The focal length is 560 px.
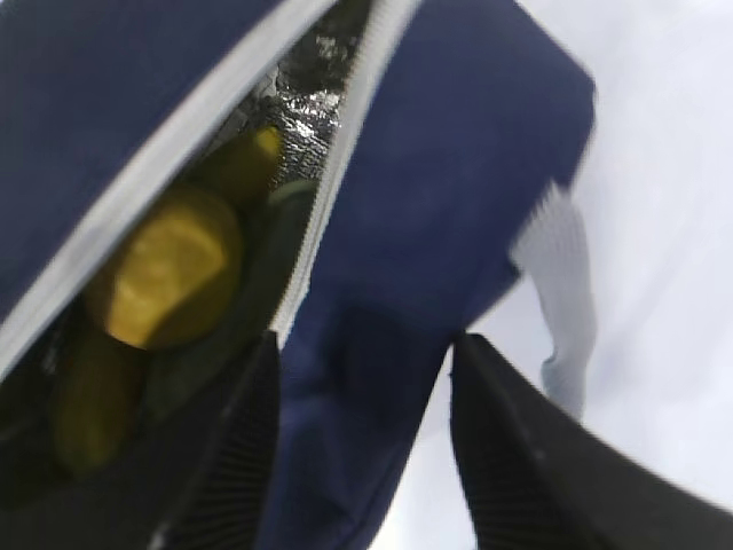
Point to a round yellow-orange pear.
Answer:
(173, 269)

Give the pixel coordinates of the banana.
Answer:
[91, 401]

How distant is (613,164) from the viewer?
0.344 meters

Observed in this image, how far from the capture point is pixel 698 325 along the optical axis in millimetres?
341

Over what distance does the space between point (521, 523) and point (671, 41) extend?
361 mm

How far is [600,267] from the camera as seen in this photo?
0.340 meters

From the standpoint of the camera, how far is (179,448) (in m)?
0.077

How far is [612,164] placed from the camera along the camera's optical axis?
344 millimetres

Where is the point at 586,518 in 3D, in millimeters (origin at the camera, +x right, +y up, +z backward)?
(23, -28, -61)

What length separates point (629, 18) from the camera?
350mm

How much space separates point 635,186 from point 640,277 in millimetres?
56

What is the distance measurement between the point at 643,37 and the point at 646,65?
0.018 m

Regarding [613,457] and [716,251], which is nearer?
[613,457]

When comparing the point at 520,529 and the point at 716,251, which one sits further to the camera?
the point at 716,251

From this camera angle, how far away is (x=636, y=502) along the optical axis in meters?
0.064

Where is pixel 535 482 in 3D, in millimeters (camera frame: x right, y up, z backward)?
(21, -29, -72)

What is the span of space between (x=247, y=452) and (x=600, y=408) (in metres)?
0.296

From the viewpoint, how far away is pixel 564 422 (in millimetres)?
84

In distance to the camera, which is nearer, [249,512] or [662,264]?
[249,512]
